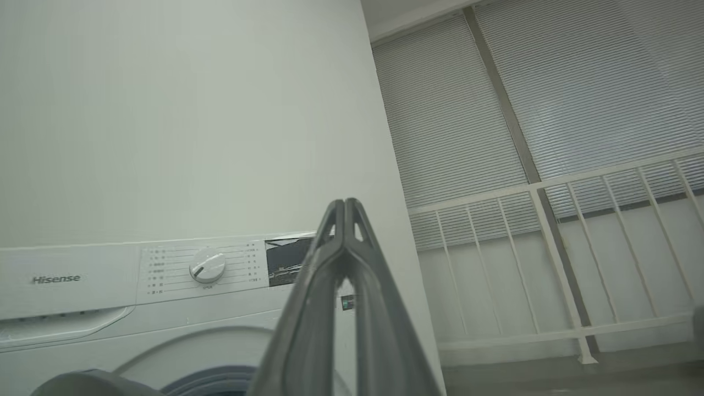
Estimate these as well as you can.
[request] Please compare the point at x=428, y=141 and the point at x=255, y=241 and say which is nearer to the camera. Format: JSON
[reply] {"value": "point at x=255, y=241"}
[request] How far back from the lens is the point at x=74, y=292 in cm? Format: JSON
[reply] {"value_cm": 36}
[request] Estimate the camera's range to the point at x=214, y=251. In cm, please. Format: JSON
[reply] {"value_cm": 45}
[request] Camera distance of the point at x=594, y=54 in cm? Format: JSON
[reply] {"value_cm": 129}
